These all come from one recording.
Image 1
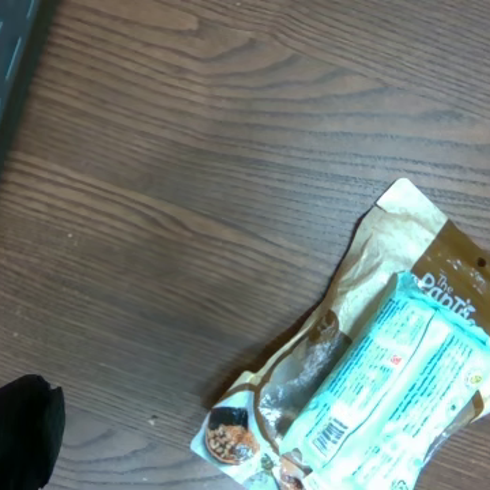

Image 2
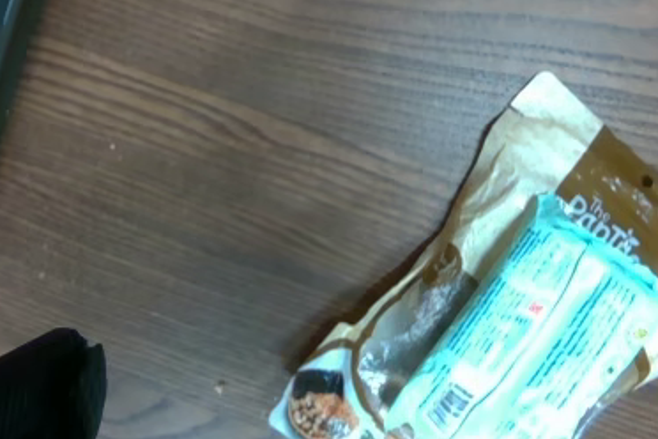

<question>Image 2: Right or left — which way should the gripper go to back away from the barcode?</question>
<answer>left</answer>
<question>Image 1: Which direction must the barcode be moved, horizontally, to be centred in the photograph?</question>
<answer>left</answer>
